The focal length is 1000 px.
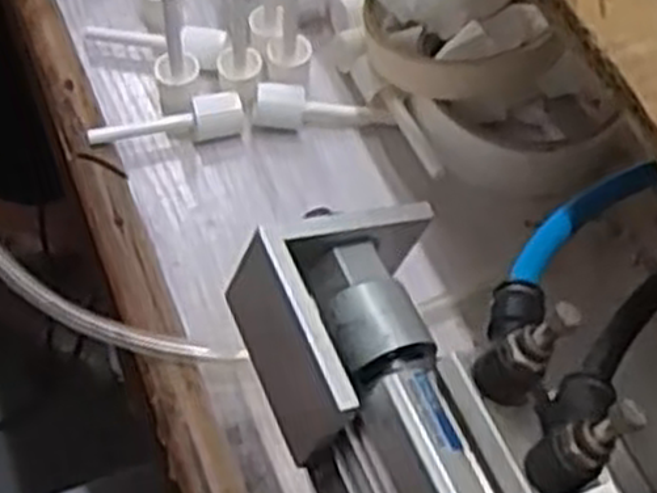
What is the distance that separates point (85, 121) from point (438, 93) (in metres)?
0.147

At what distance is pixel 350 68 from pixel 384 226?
0.142 metres

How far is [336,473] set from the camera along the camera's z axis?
0.926 feet

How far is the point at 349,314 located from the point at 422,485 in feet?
0.193

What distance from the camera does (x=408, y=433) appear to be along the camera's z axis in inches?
10.10

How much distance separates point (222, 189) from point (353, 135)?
2.38 inches

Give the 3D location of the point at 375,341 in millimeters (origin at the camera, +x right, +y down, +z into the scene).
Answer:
(13, 27, 288)

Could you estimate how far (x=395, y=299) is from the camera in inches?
11.71

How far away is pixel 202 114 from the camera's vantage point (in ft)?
1.350

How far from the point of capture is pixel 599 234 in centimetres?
40.8

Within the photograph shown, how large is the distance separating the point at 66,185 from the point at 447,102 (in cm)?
78.2

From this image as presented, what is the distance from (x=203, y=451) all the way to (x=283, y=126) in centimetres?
14.6

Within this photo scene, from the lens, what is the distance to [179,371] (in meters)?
0.354

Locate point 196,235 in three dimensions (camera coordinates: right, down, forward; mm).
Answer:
(-53, -5, 394)

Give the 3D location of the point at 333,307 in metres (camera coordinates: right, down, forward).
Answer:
(0.001, 0.018, 0.299)

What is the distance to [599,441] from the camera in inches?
9.47

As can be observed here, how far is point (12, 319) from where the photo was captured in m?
1.117

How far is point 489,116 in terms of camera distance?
425 millimetres
